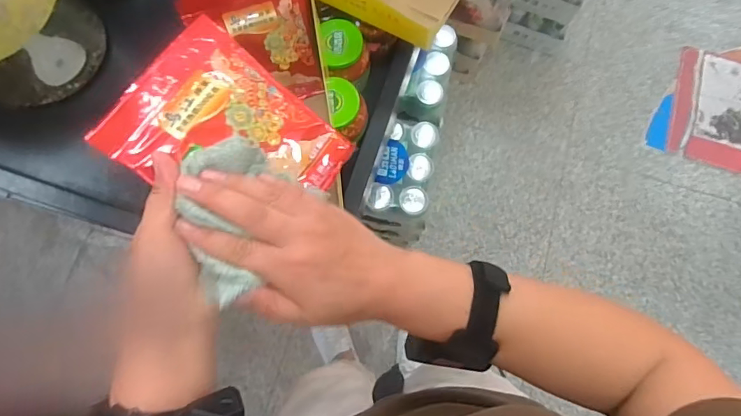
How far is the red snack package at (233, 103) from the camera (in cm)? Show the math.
Edge pixels: (168, 44), (328, 190)
Physical size ≈ 16.3 cm
Size in the image = √((328 - 168)² + (190 - 44)²) = 217 px
Focal length ≈ 490 px
Depth = focal length × physical size / size in the image = 490 × 16.3 / 217 = 36.8 cm
